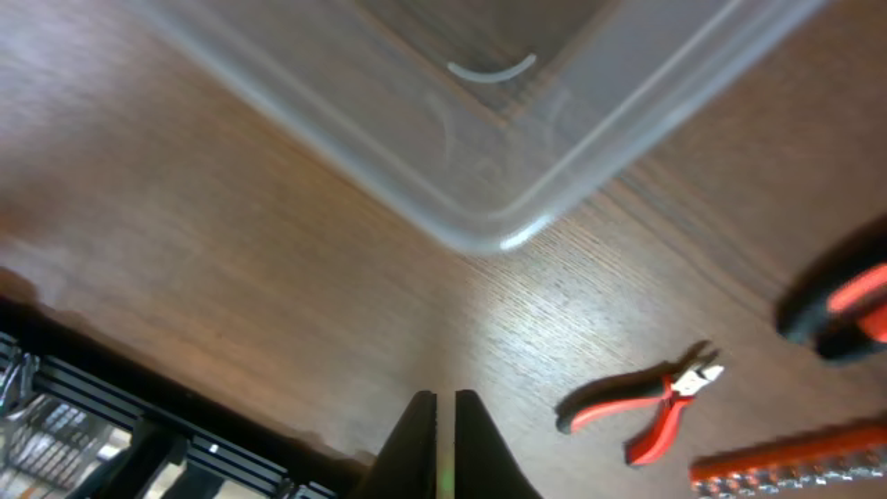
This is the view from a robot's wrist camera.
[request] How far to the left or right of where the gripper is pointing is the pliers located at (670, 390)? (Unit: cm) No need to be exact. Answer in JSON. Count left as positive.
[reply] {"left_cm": -14}
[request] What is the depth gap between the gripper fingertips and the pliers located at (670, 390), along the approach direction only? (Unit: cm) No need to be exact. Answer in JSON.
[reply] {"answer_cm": 14}
